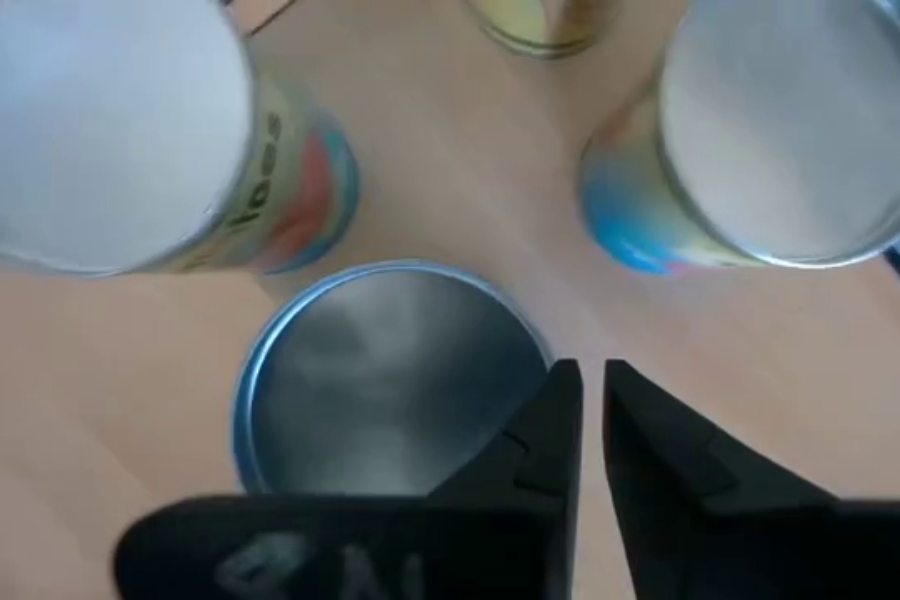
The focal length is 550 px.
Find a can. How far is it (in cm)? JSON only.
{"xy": [544, 27], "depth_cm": 18.7}
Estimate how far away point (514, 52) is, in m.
0.207
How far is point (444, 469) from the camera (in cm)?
12.3
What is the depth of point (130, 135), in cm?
10.7
